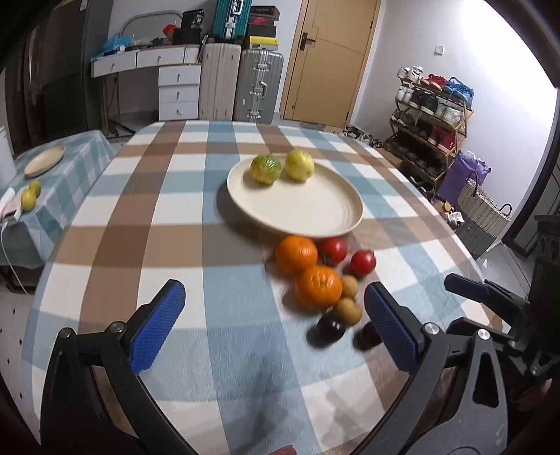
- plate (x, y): (x=300, y=210)
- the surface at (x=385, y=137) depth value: 227.0 cm
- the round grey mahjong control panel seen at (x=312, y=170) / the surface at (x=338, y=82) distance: not visible
